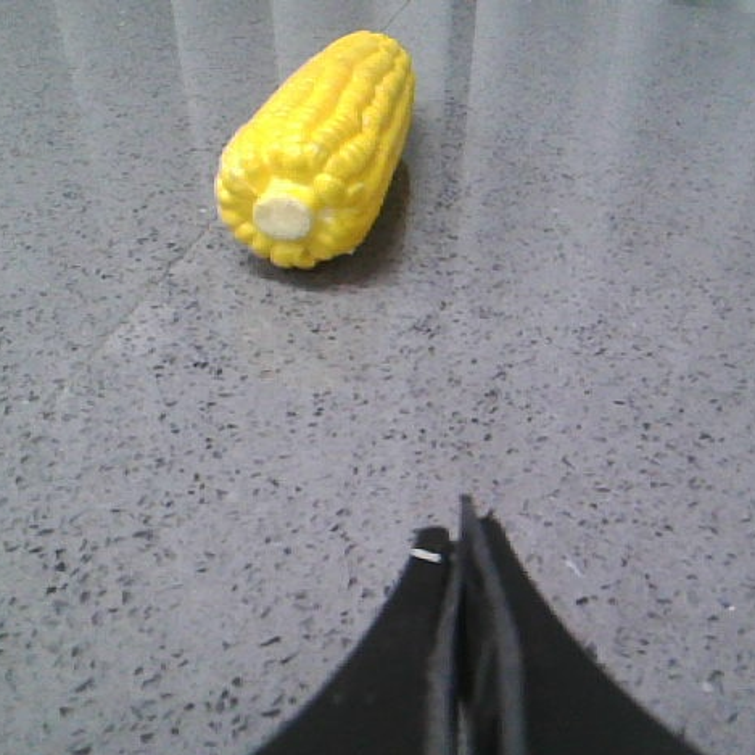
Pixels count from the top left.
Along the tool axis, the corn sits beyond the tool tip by 137 mm.
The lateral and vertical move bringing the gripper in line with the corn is 46 mm to the left and 43 mm up.
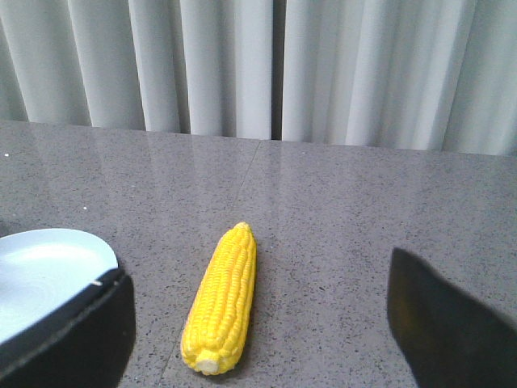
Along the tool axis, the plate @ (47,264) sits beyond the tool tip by 274 mm.
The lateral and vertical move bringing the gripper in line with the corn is 35 mm to the left and 139 mm down.
